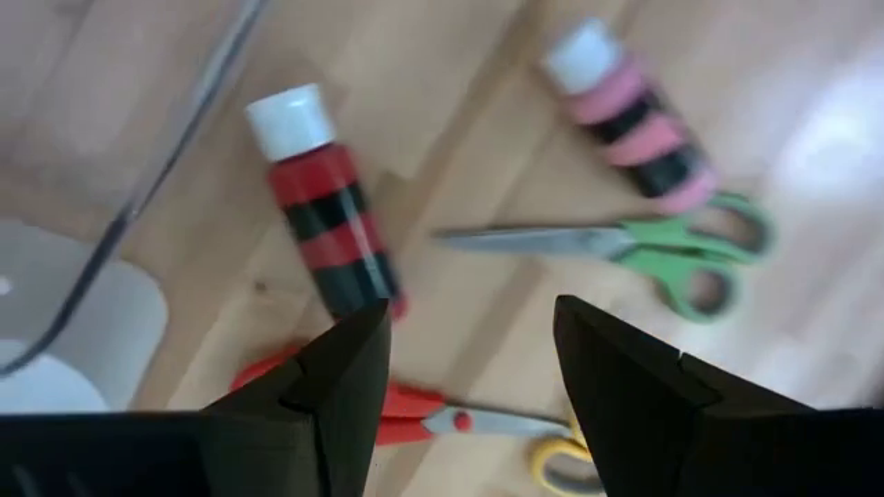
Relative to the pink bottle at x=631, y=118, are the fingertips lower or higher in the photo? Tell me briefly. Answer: In the photo, the fingertips appear lower than the pink bottle at x=631, y=118.
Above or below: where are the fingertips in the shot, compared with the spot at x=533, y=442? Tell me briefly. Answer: The fingertips appear above the spot at x=533, y=442 in the shot.
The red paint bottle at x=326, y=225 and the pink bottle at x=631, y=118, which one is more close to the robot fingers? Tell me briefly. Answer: The red paint bottle is the nearer one.
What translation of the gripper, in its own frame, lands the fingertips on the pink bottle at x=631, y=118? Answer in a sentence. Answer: The gripper should go 69 mm right, 40 mm up and 98 mm forward.
